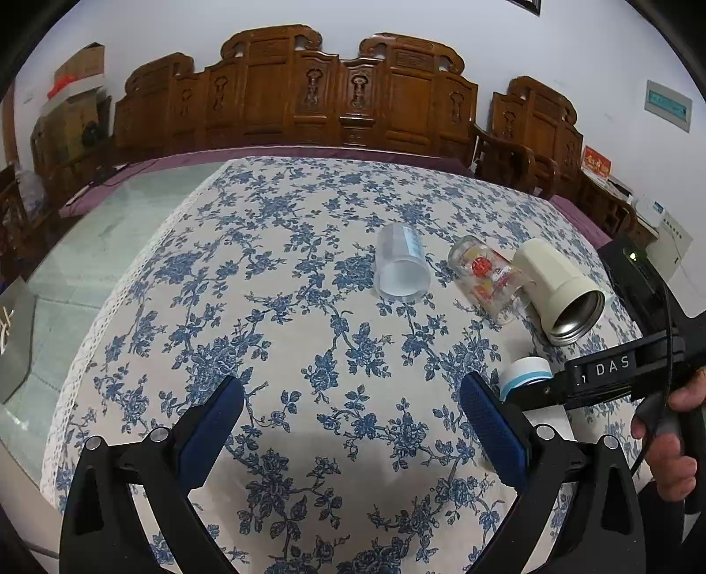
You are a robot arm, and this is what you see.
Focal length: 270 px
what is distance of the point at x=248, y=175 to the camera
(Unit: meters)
Around 0.523 meters.
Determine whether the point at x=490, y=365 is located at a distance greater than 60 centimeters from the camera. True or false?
false
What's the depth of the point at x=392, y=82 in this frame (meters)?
It's 0.984 meters away.
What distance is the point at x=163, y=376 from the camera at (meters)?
Roughly 0.197 meters.
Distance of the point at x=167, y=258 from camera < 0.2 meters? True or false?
false
